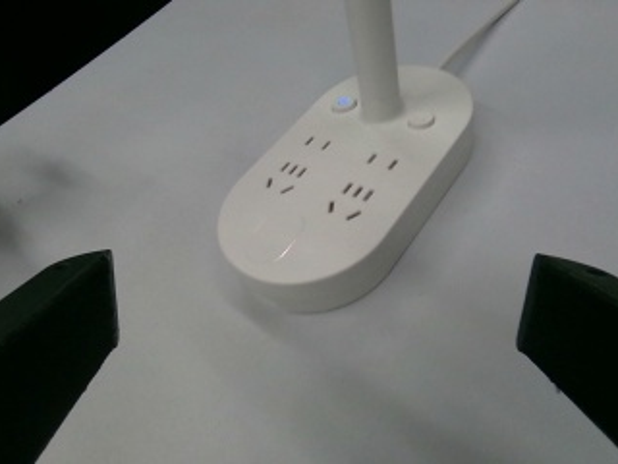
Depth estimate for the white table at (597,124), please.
25 centimetres

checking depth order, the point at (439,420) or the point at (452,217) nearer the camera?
The point at (439,420)

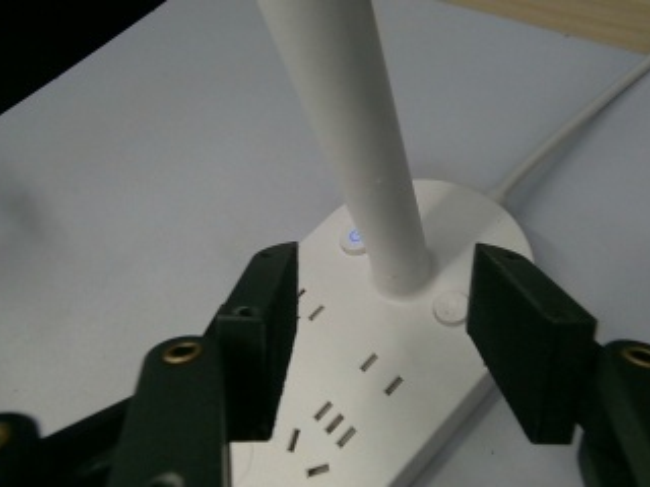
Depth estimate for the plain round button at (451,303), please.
17 centimetres

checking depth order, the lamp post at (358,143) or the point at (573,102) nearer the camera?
The lamp post at (358,143)

